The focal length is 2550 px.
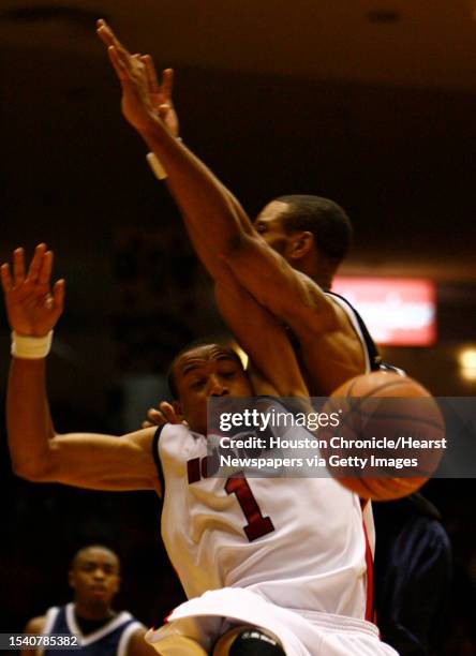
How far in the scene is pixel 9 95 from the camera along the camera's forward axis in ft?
48.9

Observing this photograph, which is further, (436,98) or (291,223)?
(436,98)

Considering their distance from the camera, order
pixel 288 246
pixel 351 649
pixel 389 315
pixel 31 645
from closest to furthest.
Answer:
pixel 351 649 < pixel 288 246 < pixel 31 645 < pixel 389 315

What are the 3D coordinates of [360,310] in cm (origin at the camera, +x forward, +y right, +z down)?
(1684, 81, -12)

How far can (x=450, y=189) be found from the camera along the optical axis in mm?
16234

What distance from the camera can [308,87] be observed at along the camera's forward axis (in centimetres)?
1464

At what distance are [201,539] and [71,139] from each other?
9.86 meters

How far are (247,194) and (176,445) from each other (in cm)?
1049

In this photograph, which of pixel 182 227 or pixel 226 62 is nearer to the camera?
pixel 226 62

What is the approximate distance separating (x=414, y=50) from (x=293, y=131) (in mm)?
1813

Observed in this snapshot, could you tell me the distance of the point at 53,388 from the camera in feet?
65.5

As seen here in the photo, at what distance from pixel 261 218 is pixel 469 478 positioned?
953 centimetres

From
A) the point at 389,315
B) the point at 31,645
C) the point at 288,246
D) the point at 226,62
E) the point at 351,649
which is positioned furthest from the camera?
the point at 389,315

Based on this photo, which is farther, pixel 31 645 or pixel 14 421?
pixel 31 645

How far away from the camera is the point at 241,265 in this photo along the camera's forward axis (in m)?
6.23

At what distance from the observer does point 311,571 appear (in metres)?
5.98

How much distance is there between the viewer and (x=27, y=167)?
16344 millimetres

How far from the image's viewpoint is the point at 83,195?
17016mm

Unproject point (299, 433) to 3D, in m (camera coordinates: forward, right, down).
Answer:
(6.31, 0.15, 0.26)

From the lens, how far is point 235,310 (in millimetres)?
6410

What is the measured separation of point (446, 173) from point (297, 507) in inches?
401

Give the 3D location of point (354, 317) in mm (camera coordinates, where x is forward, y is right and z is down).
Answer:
(6746, 307, -27)

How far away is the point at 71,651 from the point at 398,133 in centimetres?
472
